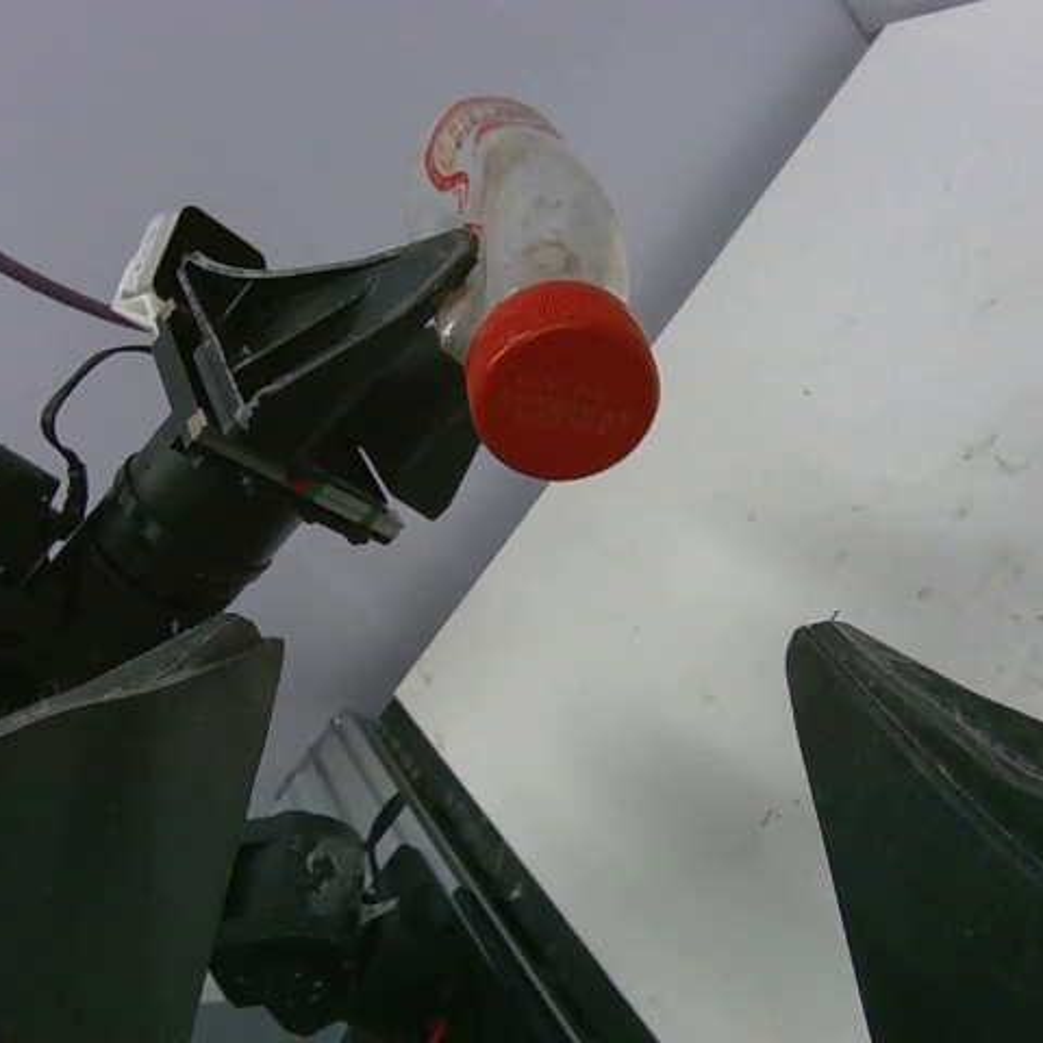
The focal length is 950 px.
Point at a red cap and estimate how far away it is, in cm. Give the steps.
Pixel: (559, 357)
Opposite edges: (532, 288), (590, 475)
Span in the image = √((590 − 532)² + (475 − 288)²) = 196 px
Real span ≈ 4.1 cm
Depth = focal length × real span ÷ span in the image = 950 × 4.1 ÷ 196 = 19.9 cm
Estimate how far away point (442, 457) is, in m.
0.301
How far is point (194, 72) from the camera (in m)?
0.612
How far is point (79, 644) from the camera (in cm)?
31.5
